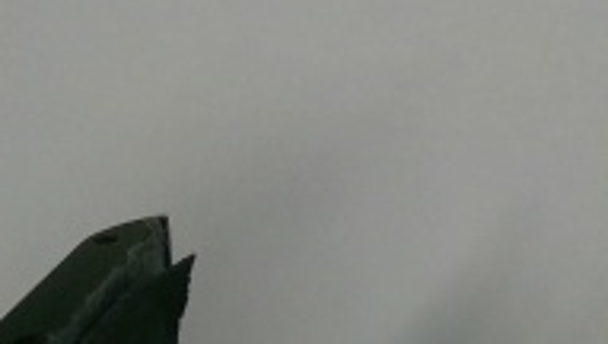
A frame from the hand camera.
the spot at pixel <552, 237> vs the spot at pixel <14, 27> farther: the spot at pixel <14, 27>
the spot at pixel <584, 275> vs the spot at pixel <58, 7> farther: the spot at pixel <58, 7>
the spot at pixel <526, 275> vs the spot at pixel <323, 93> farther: the spot at pixel <323, 93>
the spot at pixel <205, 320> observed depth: 15.9 cm
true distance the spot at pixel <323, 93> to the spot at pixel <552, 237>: 7.4 cm
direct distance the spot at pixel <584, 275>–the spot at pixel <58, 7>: 16.5 cm
